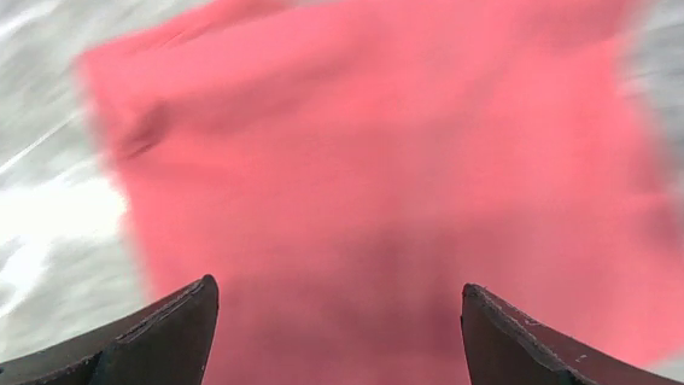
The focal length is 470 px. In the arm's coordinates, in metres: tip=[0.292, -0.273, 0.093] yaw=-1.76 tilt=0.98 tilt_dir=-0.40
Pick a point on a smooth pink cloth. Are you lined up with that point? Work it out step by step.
Smooth pink cloth: at (351, 158)
Going straight down, the gripper lands at: (300, 286)
Gap right in the image: about 0.022 m
Gap up in the image: about 0.059 m
Image right, in the arm's axes = (cos(yaw), sin(yaw)) = (cos(-1.76), sin(-1.76)) = (-0.188, -0.982)
Image up, in the arm's axes = (-sin(yaw), cos(yaw)) = (0.982, -0.188)
Move = gap right * image right + gap up * image up = 0.022 * (-0.188, -0.982) + 0.059 * (0.982, -0.188) = (0.054, -0.033) m
New position = tip + move = (0.292, -0.273) + (0.054, -0.033) = (0.346, -0.306) m
Length of the move = sqrt(0.054^2 + (-0.033)^2) = 0.063 m
Lined up (within 0.02 m)? 0.063 >= 0.02, so no
